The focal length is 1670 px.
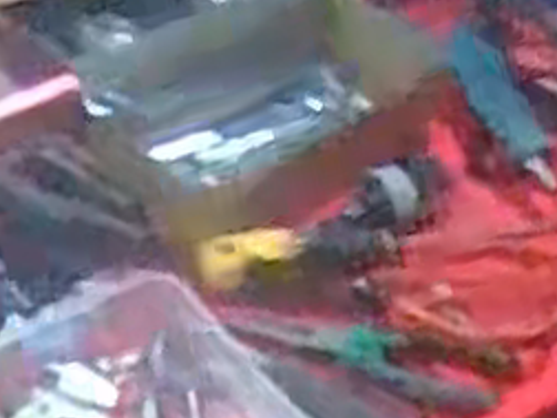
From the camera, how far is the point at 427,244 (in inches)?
37.64

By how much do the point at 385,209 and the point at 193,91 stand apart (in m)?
0.147

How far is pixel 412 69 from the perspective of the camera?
1.023 m

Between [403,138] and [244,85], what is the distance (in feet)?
0.377

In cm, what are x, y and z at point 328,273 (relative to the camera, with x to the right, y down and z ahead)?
(2.8, 3.6, 94.6)

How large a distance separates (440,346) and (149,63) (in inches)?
10.25

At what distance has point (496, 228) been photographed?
0.975m

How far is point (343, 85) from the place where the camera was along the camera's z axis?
40.49 inches

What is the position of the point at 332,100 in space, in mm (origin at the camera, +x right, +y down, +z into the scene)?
(33, -66, 1027)

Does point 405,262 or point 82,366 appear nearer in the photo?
point 82,366

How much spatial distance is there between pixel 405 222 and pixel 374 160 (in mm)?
40

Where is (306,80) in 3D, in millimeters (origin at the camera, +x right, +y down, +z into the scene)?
(17, -79, 1029)

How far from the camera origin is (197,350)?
2.911ft

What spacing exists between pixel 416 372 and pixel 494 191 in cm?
13.9

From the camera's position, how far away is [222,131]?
3.350 feet

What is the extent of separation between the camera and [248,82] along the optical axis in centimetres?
102.5

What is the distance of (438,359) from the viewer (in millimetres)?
909

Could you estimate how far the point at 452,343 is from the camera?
35.77 inches

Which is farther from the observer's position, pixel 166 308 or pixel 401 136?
pixel 401 136

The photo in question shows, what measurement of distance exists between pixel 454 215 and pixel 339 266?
0.074 metres
